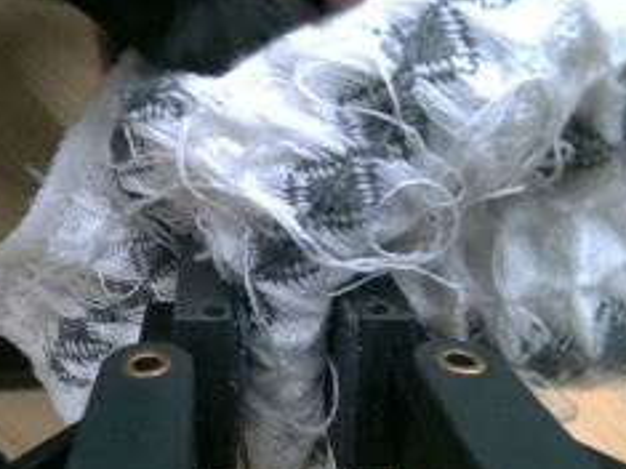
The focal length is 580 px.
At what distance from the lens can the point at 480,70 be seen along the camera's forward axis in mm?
84

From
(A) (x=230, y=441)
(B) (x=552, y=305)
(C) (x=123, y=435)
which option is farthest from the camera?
(B) (x=552, y=305)

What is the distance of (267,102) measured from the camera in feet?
0.277

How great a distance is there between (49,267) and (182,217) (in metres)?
0.027

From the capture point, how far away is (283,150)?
3.25 inches

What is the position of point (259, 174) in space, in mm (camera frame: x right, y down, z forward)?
(-8, -9, 83)

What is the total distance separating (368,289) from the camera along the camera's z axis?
0.279 feet

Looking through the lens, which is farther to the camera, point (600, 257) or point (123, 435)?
point (600, 257)

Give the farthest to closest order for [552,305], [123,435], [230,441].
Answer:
[552,305], [230,441], [123,435]

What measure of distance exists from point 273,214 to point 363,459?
0.035 m

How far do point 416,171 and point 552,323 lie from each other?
38 millimetres

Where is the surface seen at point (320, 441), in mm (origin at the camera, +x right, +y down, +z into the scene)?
(1, 31, 89)

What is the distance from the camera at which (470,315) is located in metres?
0.103

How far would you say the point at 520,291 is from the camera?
0.101 m

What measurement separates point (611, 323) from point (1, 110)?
0.719ft

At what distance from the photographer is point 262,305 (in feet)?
0.272

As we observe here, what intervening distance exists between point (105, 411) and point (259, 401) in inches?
1.21

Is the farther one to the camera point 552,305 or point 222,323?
point 552,305

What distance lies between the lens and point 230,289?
0.083 metres

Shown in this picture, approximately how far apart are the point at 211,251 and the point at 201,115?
0.021 meters

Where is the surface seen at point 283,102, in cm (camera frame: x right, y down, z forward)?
(-0.4, -1.9, 8.5)

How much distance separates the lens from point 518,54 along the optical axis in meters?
0.085
